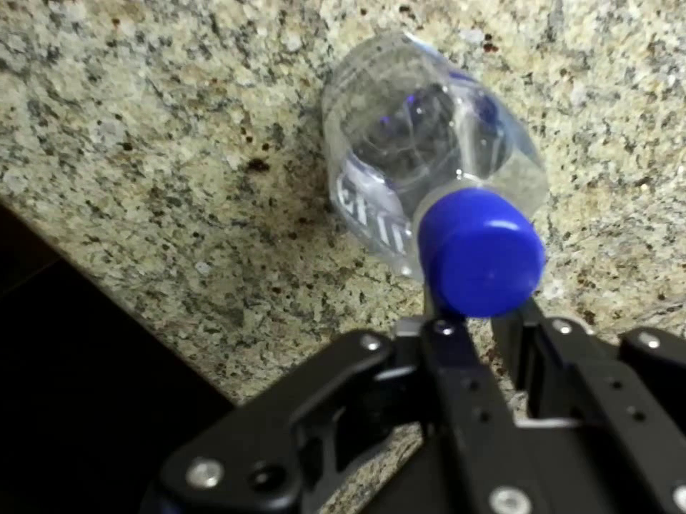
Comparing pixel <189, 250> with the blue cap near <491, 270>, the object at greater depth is pixel <189, 250>.
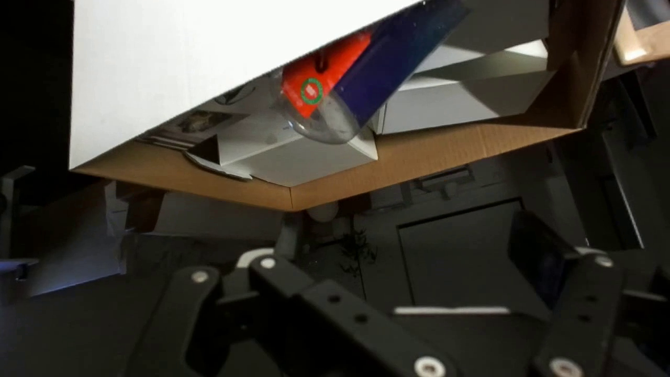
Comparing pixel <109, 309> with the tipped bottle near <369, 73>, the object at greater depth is pixel <109, 309>.
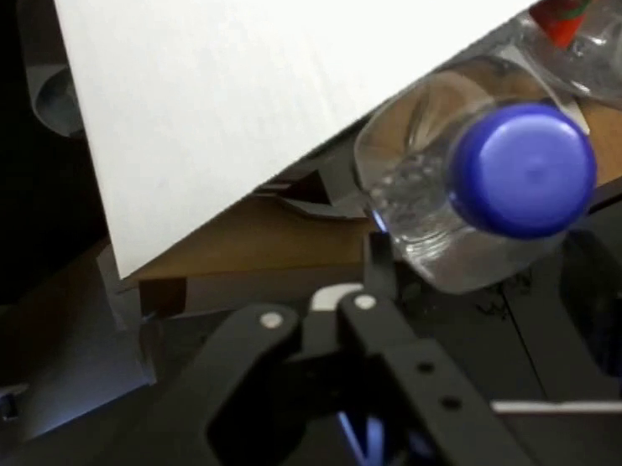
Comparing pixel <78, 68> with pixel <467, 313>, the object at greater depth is pixel <467, 313>.
